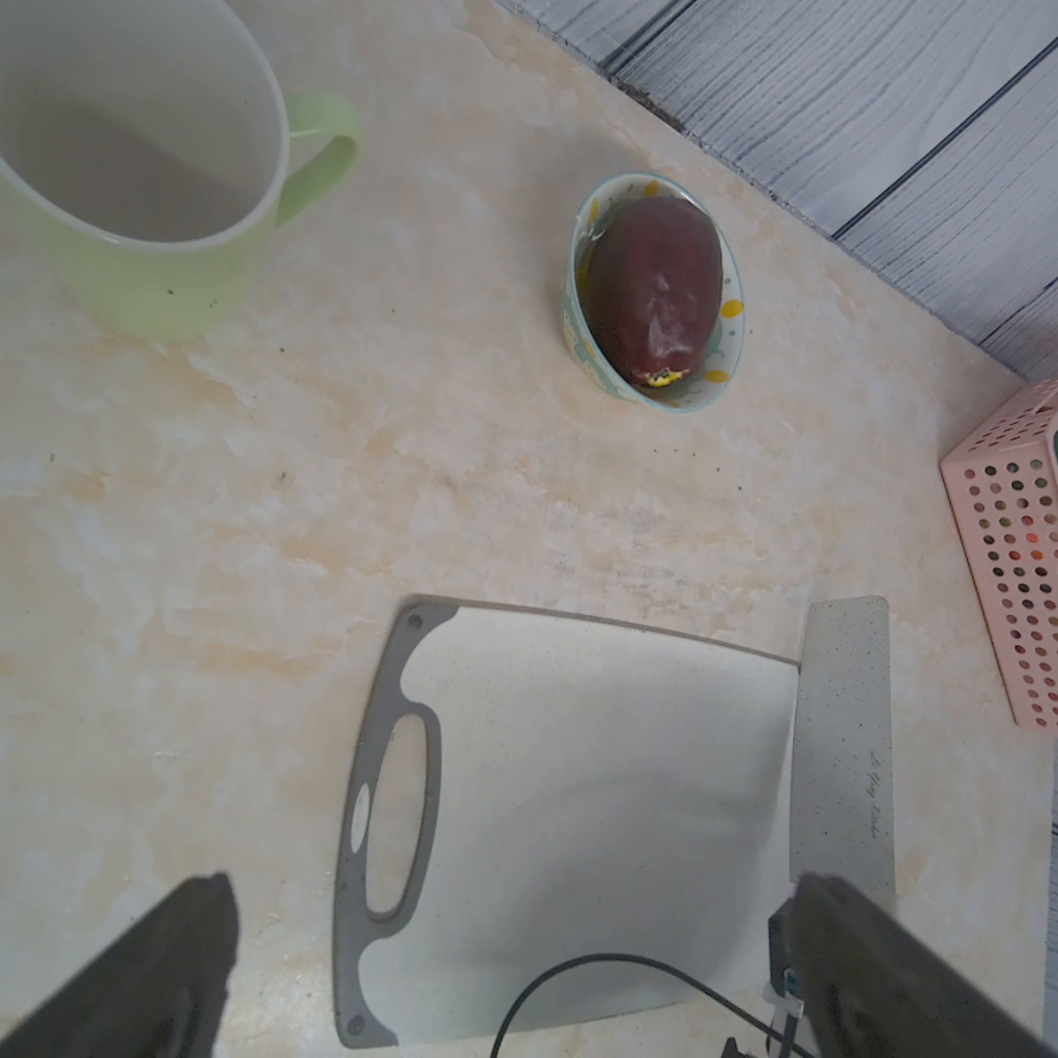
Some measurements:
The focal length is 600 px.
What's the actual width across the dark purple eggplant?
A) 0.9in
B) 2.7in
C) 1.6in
B) 2.7in
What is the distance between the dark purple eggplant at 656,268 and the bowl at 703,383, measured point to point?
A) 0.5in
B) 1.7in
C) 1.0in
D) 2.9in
D) 2.9in
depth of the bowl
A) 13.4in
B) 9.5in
A) 13.4in
